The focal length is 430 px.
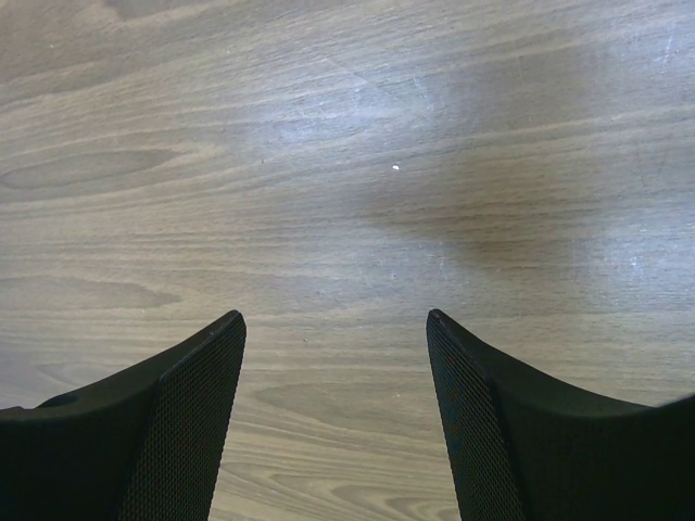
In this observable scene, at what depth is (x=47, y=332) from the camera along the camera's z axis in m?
0.319

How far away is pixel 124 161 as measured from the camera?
0.227 m

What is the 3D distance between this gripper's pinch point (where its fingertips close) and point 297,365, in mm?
93

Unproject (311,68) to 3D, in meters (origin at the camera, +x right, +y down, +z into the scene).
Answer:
(-0.016, -0.078, 0.171)

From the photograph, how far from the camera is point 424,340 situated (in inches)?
7.71

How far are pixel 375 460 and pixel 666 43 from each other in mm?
222

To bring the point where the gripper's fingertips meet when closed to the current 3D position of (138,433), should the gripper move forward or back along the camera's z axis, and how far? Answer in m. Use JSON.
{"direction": "back", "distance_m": 0.074}

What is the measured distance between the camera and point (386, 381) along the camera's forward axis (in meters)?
0.213

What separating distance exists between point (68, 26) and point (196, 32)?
0.078 m

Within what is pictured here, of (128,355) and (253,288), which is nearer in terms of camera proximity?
(253,288)

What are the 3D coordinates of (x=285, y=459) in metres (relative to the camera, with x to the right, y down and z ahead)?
(-0.041, 0.123, 0.265)

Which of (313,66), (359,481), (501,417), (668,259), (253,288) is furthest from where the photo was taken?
(359,481)

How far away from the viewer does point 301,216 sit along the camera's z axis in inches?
7.75

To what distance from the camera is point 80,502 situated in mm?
63

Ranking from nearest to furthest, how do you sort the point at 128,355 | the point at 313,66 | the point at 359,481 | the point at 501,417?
the point at 501,417 → the point at 313,66 → the point at 359,481 → the point at 128,355

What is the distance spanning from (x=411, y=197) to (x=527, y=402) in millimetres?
115

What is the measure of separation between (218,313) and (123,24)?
15.0 cm

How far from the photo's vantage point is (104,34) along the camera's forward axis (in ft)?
0.663

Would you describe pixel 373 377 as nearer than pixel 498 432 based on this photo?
No

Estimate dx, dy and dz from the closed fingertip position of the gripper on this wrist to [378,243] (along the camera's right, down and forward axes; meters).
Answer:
(0.018, -0.028, 0.038)

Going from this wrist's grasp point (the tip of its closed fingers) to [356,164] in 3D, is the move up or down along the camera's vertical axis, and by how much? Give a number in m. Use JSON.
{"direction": "up", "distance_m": 0.061}

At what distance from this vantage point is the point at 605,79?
135 mm

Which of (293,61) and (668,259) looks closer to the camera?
(668,259)

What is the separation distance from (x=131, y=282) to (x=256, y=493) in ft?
0.540

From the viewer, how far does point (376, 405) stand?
0.724 ft

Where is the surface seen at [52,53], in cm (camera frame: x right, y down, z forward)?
(-15.5, -10.9, 21.9)

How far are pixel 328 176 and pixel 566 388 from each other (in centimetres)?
13.1
